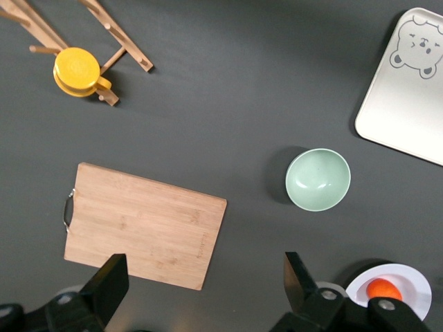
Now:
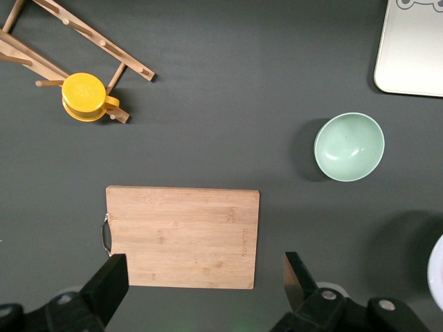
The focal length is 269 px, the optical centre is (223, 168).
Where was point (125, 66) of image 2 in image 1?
[125, 51]
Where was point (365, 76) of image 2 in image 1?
[347, 118]
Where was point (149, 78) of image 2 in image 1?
[146, 69]
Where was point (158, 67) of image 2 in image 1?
[157, 60]
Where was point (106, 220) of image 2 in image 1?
[71, 195]
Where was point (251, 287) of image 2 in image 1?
[199, 288]
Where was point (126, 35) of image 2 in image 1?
[133, 21]
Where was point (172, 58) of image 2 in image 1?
[173, 55]
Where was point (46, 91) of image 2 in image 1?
[39, 56]
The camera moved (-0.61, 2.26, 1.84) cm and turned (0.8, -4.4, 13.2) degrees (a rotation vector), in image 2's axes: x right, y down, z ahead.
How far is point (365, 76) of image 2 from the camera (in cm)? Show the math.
Match in image 1: (347, 118)
Lens distortion: small
Corrected for the turn = (347, 118) rotated by (-0.8, 4.4, -13.2) degrees = (357, 90)
Disparity in y = 90 - 76 = 14 px
Pixels from centre = 90 - 168 = -78 px
Depth = (focal length * move down - pixels from centre * move ahead) / disparity = (269 * 2.26 - (-78) * 1.84) / 14 = (607.94 - (-143.52)) / 14 = 751.46 / 14 = 53.7 cm
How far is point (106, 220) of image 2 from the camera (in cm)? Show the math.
Match in image 1: (71, 195)
Lens distortion: small
Corrected for the turn = (71, 195) rotated by (-0.8, 4.4, -13.2) degrees = (107, 228)
Disparity in y = 228 - 220 = 8 px, too small to triangulate
Depth by eye ≈ 60.3 cm
